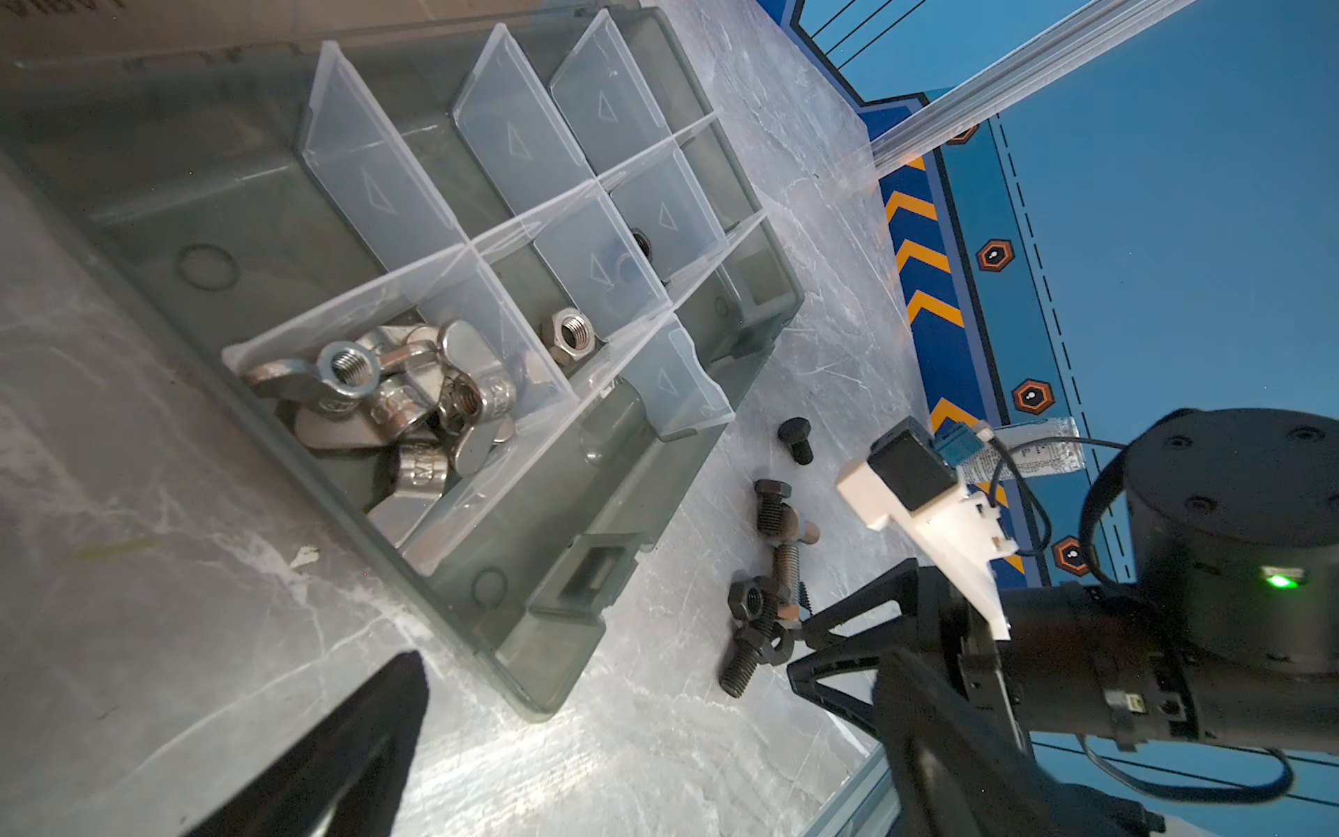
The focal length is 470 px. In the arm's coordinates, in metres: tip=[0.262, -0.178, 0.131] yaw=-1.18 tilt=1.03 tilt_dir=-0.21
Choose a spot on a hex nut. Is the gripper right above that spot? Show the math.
Hex nut: at (569, 333)
Going straight down, the gripper lands at: (485, 647)
Gap right in the picture ≈ 0.045 m
Gap up in the picture ≈ 0.127 m
Picture right, in the arm's axes = (cos(yaw), sin(yaw)) = (cos(-1.18), sin(-1.18)) = (0.381, -0.925)
Picture up, in the arm's axes = (-sin(yaw), cos(yaw)) = (0.925, 0.381)
Move = gap right × picture right + gap up × picture up = 0.045 × (0.381, -0.925) + 0.127 × (0.925, 0.381) = (0.135, 0.007) m
New position = tip + move = (0.262, -0.178) + (0.135, 0.007) = (0.397, -0.171) m
Distance to move = √(0.135² + 0.007²) = 0.135 m
Lined up (within 0.02 m)? 0.135 ≥ 0.02, so no
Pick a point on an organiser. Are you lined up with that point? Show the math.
Organiser: at (365, 239)
Going straight down, the gripper lands at: (485, 647)
Gap right in the picture ≈ -0.046 m
Gap up in the picture ≈ 0.137 m
Picture right, in the arm's axes = (cos(yaw), sin(yaw)) = (cos(-1.18), sin(-1.18)) = (0.381, -0.925)
Picture up, in the arm's axes = (-sin(yaw), cos(yaw)) = (0.925, 0.381)
Move = gap right × picture right + gap up × picture up = -0.046 × (0.381, -0.925) + 0.137 × (0.925, 0.381) = (0.109, 0.095) m
New position = tip + move = (0.262, -0.178) + (0.109, 0.095) = (0.371, -0.083) m
Distance to move = √(0.109² + 0.095²) = 0.145 m
Lined up (within 0.02 m)? 0.145 ≥ 0.02, so no
